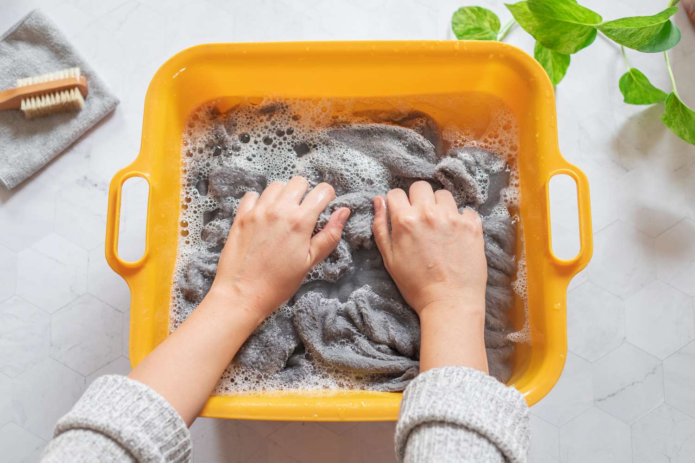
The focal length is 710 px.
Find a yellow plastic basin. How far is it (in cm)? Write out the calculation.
Pixel: (352, 83)
Opposite edges: (112, 180), (585, 194)
Apparent size = √((585 − 112)² + (194 − 180)²) = 473 px
Real size ≈ 45.7 cm
Depth = focal length × real size / apparent size = 710 × 45.7 / 473 = 68.6 cm
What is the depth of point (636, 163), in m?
0.818
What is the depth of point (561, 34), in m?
0.705
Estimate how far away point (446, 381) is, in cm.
53.7
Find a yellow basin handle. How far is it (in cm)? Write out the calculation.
Pixel: (115, 223)
Opposite edges: (122, 276), (127, 166)
Apparent size = √((127 − 122)² + (276 − 166)²) = 110 px
Real size ≈ 9.9 cm
Depth = focal length × real size / apparent size = 710 × 9.9 / 110 = 63.9 cm
